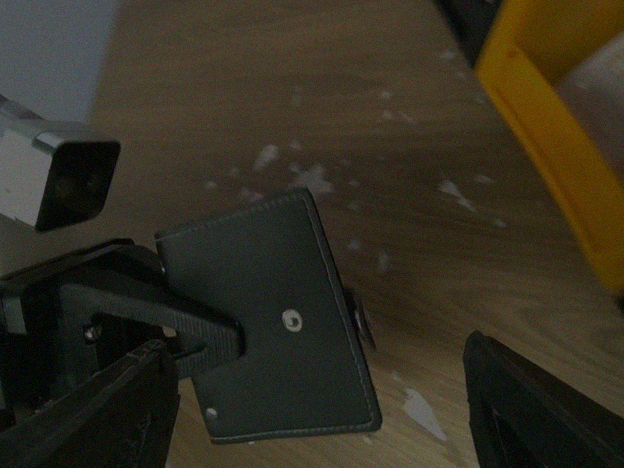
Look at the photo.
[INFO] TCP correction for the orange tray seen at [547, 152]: 9.7 centimetres right / 2.2 centimetres up
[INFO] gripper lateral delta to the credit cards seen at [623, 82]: 13.5 centimetres right
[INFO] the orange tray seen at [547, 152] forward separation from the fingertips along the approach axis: 9.7 centimetres
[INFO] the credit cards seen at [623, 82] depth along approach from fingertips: 11.7 centimetres
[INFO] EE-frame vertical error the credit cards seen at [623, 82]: 4.8 centimetres up
